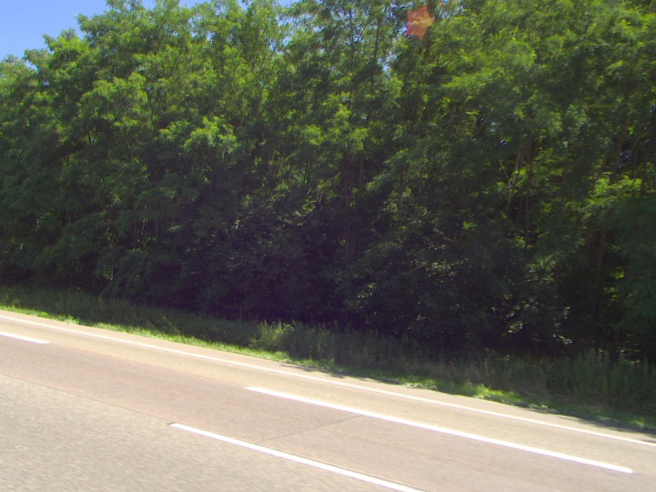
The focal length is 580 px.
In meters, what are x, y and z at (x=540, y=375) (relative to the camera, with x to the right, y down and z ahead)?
(5.91, 3.55, 17.08)

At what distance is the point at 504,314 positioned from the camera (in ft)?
72.2

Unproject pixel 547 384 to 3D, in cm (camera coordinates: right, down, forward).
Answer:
(613, 380, 1709)

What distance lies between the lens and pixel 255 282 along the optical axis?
2403 cm

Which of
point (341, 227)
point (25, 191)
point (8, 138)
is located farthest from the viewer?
point (8, 138)

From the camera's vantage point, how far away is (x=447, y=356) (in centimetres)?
2015

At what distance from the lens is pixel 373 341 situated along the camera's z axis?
19.3 meters

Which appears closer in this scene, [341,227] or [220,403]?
[220,403]

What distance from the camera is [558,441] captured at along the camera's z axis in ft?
32.5

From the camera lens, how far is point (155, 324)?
2263 centimetres

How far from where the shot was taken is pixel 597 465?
340 inches

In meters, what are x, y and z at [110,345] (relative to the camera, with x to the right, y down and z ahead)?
(-5.89, 2.57, 15.08)

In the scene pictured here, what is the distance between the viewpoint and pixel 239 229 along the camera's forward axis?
26.6m

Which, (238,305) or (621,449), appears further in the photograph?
(238,305)

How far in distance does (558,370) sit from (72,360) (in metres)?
13.4

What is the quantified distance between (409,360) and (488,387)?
2966 mm

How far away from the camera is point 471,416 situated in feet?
37.5

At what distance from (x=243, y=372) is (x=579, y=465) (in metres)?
7.29

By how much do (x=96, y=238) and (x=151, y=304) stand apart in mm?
6952

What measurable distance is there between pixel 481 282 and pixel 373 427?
12072 mm

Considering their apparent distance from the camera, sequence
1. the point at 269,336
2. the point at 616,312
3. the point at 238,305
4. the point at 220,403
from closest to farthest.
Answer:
the point at 220,403, the point at 269,336, the point at 616,312, the point at 238,305

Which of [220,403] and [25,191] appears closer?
[220,403]

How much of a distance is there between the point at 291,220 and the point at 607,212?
1175cm
